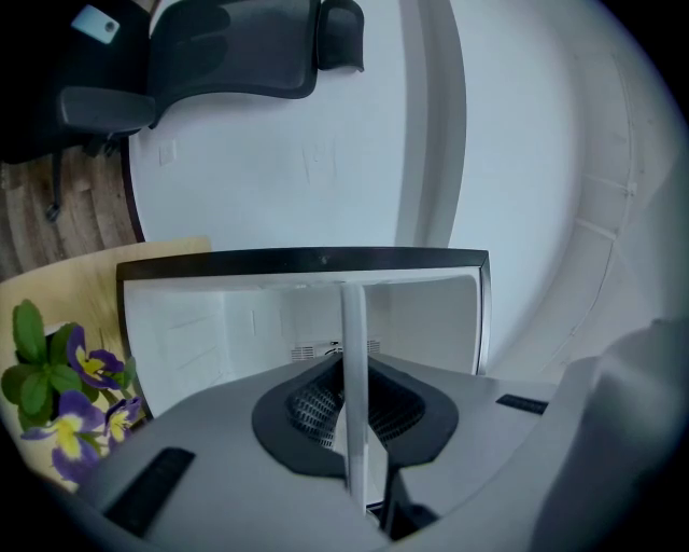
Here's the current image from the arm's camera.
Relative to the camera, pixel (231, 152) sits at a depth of 0.39 meters.
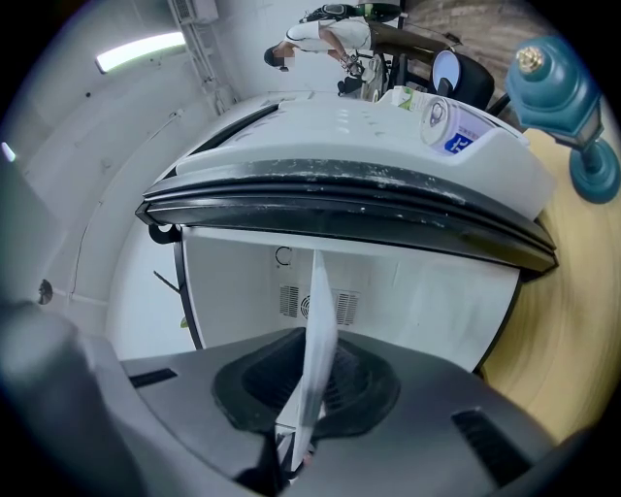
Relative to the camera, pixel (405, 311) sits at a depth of 0.30 meters.
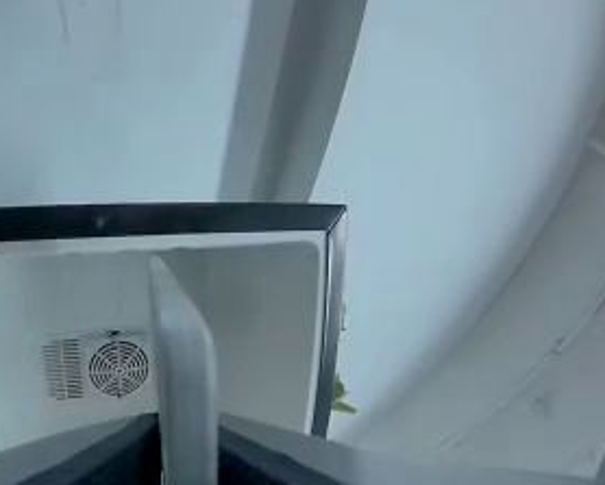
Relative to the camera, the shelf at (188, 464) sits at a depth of 0.07 meters.
